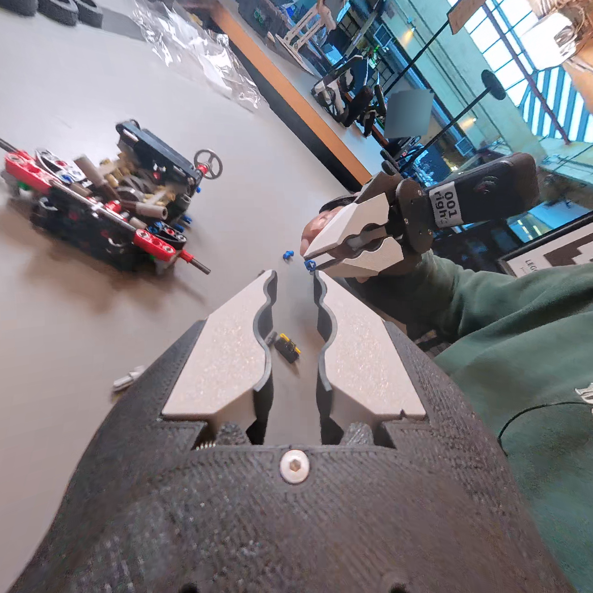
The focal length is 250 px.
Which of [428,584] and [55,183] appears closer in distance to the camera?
[428,584]

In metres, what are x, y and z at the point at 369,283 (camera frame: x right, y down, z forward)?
(0.104, -0.019, 0.354)

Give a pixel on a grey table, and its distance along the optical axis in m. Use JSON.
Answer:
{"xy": [80, 337], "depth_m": 0.127}

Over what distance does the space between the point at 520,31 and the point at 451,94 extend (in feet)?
3.262

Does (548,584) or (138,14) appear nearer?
(548,584)

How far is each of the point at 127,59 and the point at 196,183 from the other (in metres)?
0.260

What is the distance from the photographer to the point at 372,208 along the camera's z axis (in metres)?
0.212

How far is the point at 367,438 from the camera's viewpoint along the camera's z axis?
5.8 centimetres

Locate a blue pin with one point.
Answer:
(309, 264)

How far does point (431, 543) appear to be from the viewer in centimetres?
4.1

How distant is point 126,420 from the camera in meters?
0.062

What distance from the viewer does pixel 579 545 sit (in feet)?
0.486

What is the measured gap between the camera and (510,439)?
0.670ft

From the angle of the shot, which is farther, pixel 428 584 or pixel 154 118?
pixel 154 118

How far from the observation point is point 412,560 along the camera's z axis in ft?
0.129

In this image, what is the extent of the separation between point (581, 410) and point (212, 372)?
0.274 metres

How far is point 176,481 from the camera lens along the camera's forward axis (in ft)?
0.157

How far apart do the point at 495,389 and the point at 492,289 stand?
162 mm

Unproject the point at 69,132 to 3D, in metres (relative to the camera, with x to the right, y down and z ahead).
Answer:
(-0.172, -0.124, 0.188)

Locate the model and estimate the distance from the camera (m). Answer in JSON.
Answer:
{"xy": [106, 205], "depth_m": 0.146}
